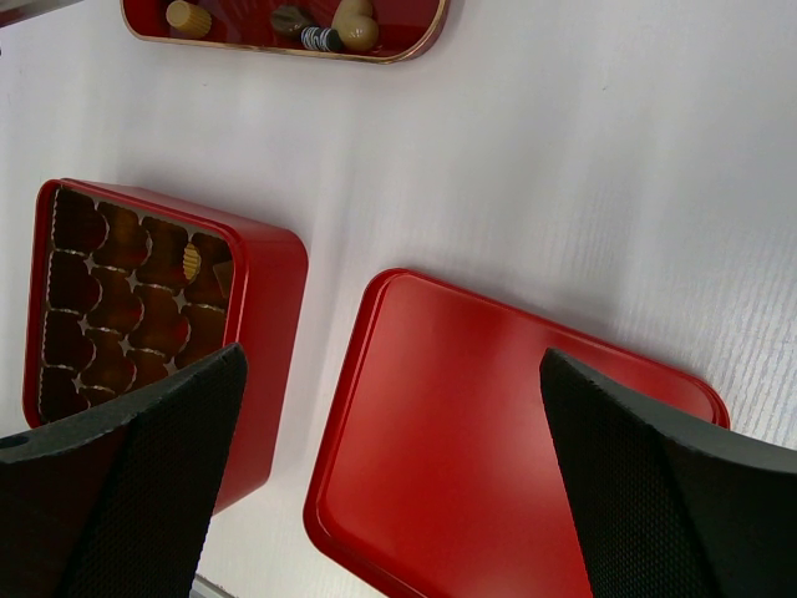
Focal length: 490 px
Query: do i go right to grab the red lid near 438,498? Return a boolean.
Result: true
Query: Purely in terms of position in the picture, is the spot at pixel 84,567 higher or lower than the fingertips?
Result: lower
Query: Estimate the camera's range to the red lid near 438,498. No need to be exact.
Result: approximately 27 centimeters
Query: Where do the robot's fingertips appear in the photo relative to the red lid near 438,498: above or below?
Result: above
